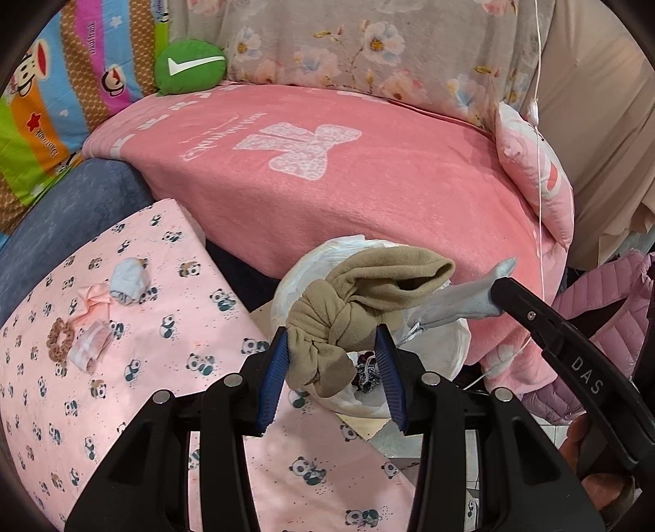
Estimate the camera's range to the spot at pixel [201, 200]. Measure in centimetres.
47.7
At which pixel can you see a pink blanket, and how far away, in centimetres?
[369, 197], 39.8cm
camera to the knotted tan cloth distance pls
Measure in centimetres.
10.7
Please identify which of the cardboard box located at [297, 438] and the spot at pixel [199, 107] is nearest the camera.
not visible
